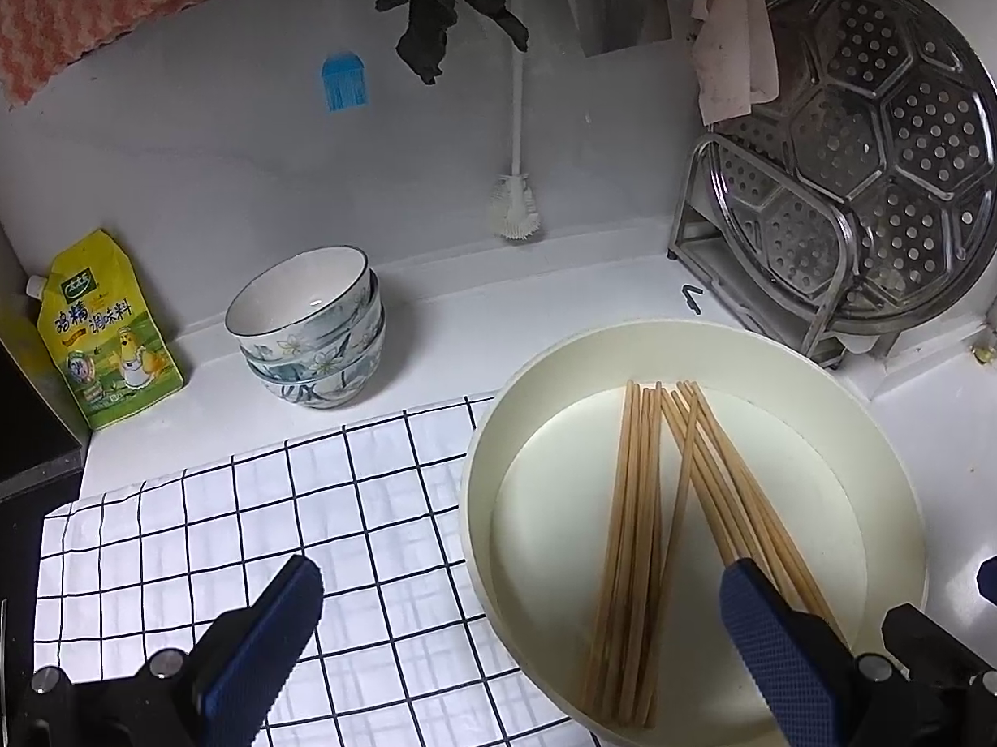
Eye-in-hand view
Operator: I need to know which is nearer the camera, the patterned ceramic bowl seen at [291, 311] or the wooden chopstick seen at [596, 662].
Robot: wooden chopstick
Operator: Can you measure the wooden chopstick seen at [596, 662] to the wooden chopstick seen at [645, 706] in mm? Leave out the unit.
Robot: 37
